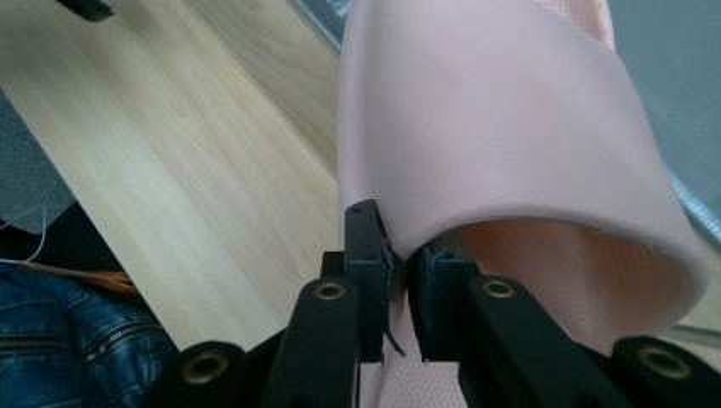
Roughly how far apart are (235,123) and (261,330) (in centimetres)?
19.8

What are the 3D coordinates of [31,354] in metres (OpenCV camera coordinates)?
(-0.267, 0.123, 0.299)

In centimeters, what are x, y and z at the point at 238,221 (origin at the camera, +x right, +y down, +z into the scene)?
(-11.3, 1.7, 34.4)

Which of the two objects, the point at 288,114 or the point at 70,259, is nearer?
the point at 288,114

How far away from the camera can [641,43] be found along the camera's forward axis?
1.226ft

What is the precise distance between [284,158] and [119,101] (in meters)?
0.18

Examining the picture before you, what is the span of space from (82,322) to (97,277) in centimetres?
4.8

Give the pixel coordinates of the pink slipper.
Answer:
(502, 128)

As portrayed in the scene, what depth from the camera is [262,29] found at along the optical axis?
38.1cm

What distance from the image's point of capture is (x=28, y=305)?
32.7 centimetres

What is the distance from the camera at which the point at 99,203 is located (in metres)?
0.35

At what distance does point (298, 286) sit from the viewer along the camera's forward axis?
0.33 m

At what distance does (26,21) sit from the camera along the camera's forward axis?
0.38 meters

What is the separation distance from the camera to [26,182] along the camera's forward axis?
107.2 cm

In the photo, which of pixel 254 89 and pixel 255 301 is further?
pixel 254 89

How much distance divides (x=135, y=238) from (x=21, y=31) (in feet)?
0.84

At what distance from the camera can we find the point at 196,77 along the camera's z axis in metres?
0.37
